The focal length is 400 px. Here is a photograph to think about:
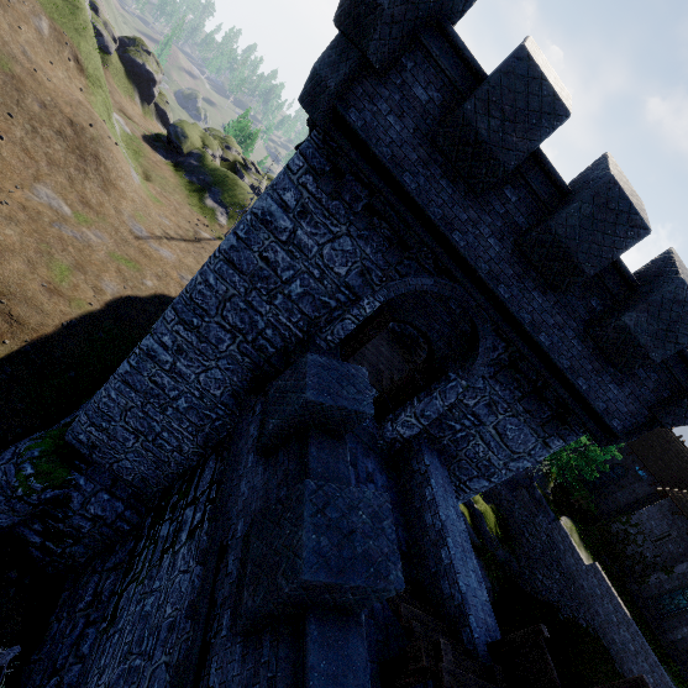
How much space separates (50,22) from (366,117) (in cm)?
3427

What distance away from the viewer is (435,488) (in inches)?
371

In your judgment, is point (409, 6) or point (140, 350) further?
point (140, 350)

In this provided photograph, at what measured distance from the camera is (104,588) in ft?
37.1

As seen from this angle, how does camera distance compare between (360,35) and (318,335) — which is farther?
(318,335)

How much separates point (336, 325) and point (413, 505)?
4791 mm

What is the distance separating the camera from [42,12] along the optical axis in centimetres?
2787

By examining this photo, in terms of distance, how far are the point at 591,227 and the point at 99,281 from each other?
71.6ft

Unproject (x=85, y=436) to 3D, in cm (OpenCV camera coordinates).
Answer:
(-797, 288, 1224)

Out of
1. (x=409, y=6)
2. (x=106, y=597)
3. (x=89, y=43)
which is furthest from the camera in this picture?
(x=89, y=43)

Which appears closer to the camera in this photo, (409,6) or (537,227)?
(409,6)

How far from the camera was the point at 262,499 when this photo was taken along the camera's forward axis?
7.04m

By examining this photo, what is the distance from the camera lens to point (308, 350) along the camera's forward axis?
30.6 ft

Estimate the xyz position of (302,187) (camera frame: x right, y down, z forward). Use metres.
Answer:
(-0.88, -3.28, 8.42)

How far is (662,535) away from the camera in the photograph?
26889mm

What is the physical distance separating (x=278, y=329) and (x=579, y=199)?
6.83 m

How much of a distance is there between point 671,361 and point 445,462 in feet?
18.9

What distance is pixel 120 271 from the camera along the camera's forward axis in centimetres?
2240

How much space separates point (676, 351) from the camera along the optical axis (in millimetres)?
7892

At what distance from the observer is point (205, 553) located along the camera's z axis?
814 centimetres

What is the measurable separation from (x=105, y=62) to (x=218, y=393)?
5357 centimetres

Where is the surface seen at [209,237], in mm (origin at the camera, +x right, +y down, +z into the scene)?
(-11378, -8929, 33898)

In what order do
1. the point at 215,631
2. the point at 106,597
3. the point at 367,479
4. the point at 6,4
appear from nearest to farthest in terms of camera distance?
the point at 215,631 < the point at 367,479 < the point at 106,597 < the point at 6,4
